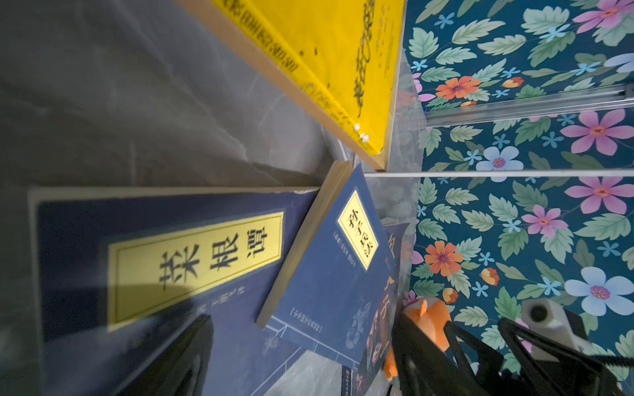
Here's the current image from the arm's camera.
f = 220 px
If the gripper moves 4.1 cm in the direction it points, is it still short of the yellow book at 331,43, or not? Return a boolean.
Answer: True
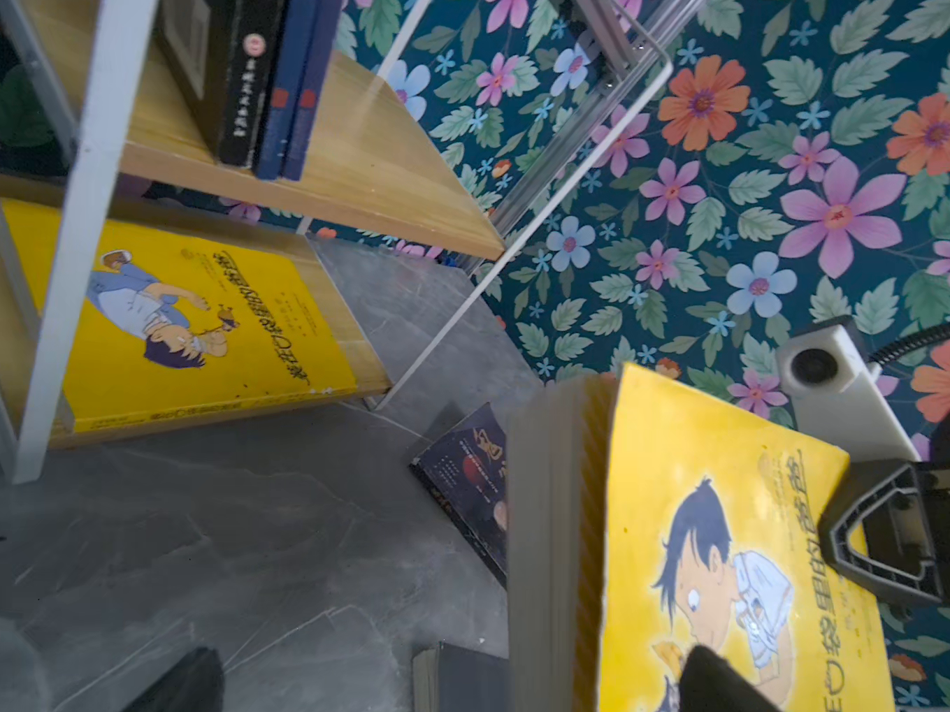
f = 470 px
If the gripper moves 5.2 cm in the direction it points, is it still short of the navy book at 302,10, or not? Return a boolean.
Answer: True
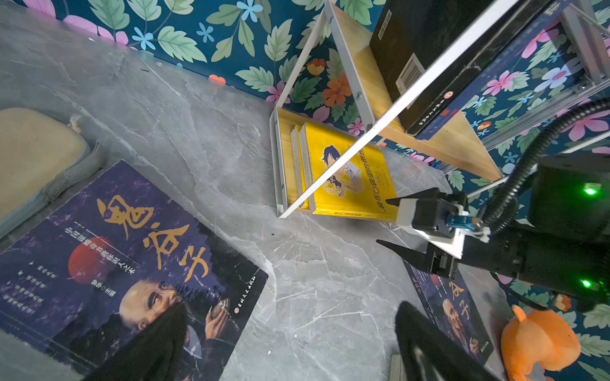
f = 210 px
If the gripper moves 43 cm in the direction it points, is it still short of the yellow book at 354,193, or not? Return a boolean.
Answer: False
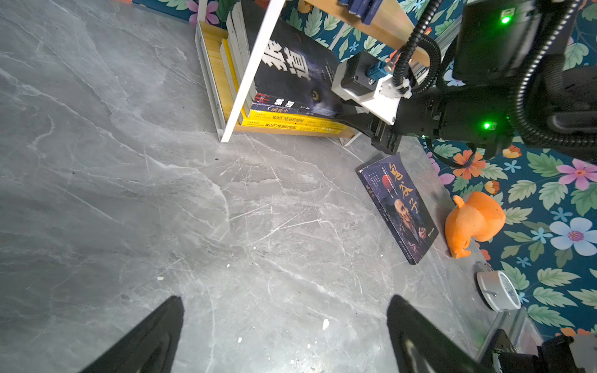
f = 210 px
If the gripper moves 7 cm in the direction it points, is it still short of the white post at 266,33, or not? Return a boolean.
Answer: True
